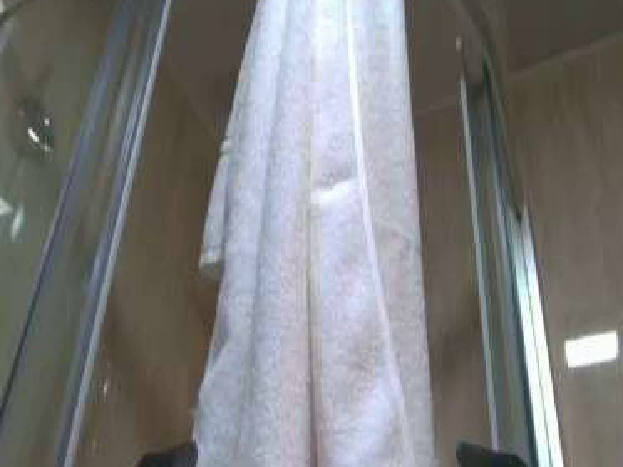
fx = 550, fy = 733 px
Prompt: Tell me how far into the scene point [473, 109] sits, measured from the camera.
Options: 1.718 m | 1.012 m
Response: 1.012 m

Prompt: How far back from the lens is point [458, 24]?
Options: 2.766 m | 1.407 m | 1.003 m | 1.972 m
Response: 1.003 m

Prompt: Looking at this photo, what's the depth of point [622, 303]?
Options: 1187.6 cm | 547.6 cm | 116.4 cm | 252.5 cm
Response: 116.4 cm

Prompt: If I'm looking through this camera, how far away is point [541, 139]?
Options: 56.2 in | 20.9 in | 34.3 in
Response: 56.2 in

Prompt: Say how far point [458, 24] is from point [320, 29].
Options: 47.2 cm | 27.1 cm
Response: 47.2 cm

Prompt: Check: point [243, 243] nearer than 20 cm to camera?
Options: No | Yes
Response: No

